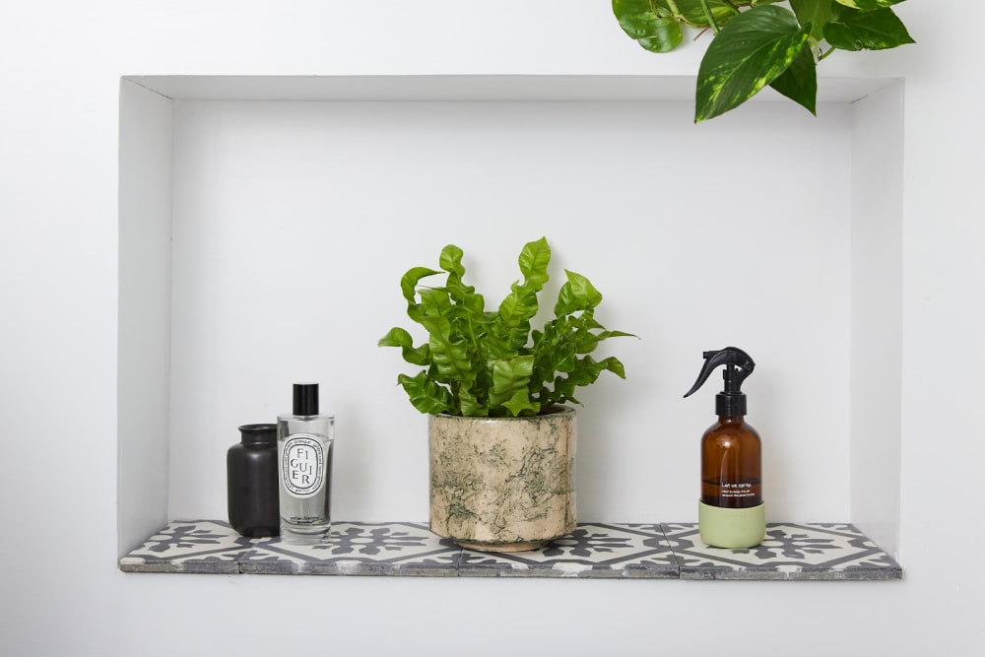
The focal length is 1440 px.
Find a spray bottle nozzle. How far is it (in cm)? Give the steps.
Location: (730, 376)
Endpoints: (726, 347), (728, 415)
Apparent size = sqrt((728 - 726)^2 + (415 - 347)^2) = 68 px
Physical size: about 6.4 cm
Distance from the camera = focal length * physical size / apparent size = 1440 * 6.4 / 68 = 135.5 cm
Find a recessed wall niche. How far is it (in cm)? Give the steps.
Location: (490, 182)
Endpoints: (123, 265), (897, 289)
Apparent size = sqrt((897 - 123)^2 + (289 - 265)^2) = 774 px
Physical size: about 77.7 cm
Distance from the camera = focal length * physical size / apparent size = 1440 * 77.7 / 774 = 144.6 cm
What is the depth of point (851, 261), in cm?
143.4
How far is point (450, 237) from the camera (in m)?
1.446
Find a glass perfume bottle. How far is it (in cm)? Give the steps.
Location: (304, 468)
Endpoints: (304, 383), (304, 543)
Apparent size = 543 - 383 = 160 px
Physical size: about 15.1 cm
Distance from the camera = focal length * physical size / apparent size = 1440 * 15.1 / 160 = 135.9 cm
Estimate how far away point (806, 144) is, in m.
1.435
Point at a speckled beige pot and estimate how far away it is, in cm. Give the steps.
Location: (502, 480)
Endpoints: (431, 490), (573, 470)
Apparent size = sqrt((573 - 431)^2 + (490 - 470)^2) = 143 px
Physical size: about 13.1 cm
Distance from the camera = focal length * physical size / apparent size = 1440 * 13.1 / 143 = 131.9 cm
